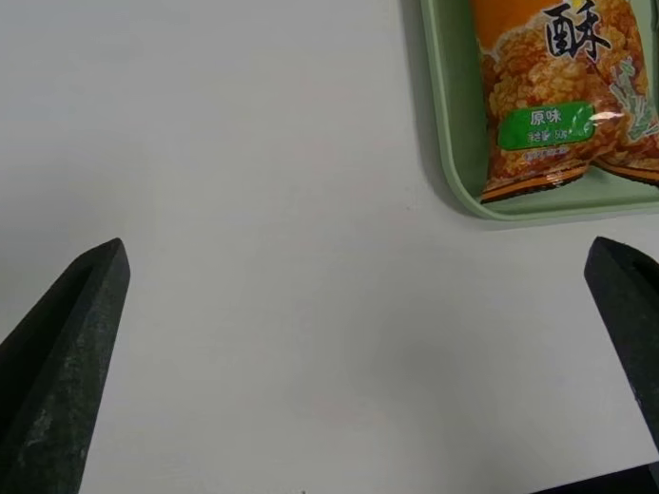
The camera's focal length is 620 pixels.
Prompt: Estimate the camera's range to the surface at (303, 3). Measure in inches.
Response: Estimated at 12.1 inches.

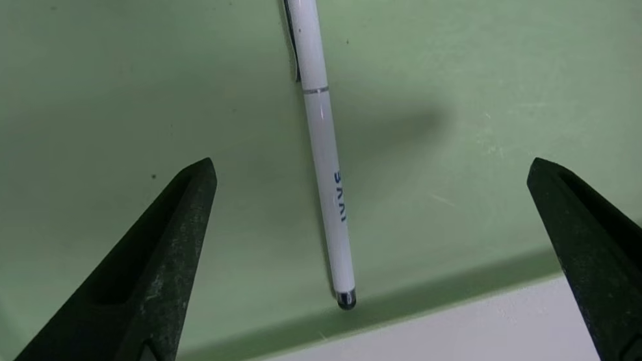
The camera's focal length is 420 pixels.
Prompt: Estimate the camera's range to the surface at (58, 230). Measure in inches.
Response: Estimated at 6.8 inches.

